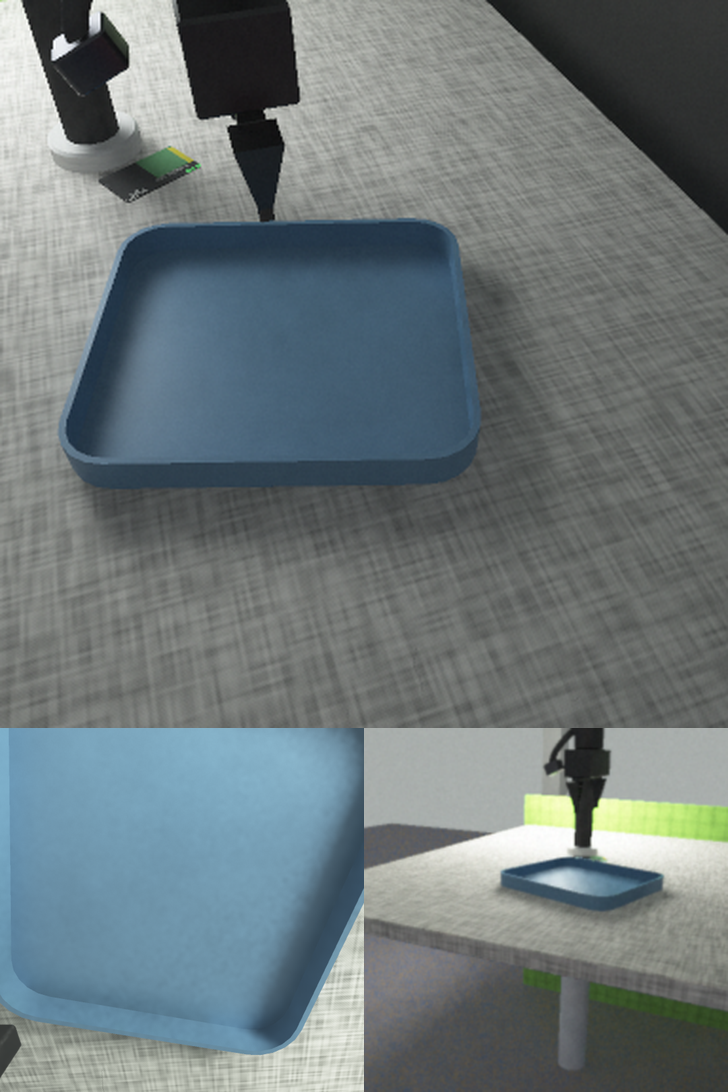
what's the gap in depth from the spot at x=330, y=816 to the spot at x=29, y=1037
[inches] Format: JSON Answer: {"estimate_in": 3.8}
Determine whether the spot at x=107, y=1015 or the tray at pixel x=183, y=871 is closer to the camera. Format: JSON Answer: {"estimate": "tray at pixel x=183, y=871"}
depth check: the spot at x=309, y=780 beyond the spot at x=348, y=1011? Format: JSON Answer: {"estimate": false}
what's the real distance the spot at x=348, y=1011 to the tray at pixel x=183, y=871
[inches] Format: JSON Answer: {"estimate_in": 7.9}
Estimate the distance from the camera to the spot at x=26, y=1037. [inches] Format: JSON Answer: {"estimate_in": 12.0}
